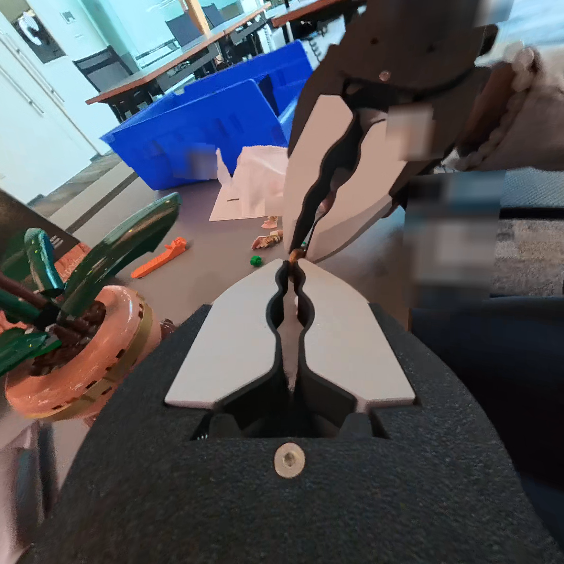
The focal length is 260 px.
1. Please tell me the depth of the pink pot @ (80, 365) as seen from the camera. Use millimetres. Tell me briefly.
The camera is 137 mm from the pink pot @ (80, 365).
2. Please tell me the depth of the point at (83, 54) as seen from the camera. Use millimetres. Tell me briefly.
The camera is 4110 mm from the point at (83, 54).
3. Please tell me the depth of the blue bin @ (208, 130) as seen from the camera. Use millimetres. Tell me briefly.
The camera is 350 mm from the blue bin @ (208, 130).
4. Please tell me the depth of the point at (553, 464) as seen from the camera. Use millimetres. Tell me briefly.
The camera is 201 mm from the point at (553, 464).
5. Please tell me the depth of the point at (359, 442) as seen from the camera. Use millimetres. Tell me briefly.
The camera is 52 mm from the point at (359, 442).
